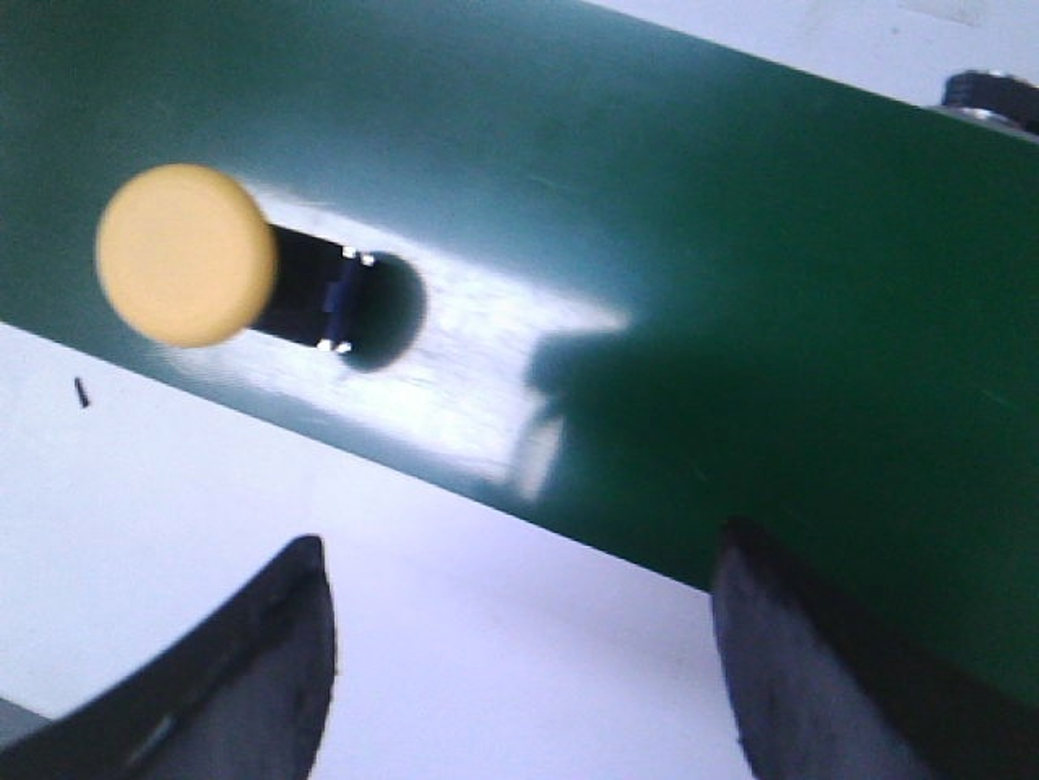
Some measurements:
Query: Estimate depth: the yellow button.
A: 0.079 m
B: 0.040 m
C: 0.020 m
D: 0.158 m
Result: D
Query: Would you mind estimating how wide the yellow button is?
A: 0.023 m
B: 0.036 m
C: 0.083 m
D: 0.054 m
Result: B
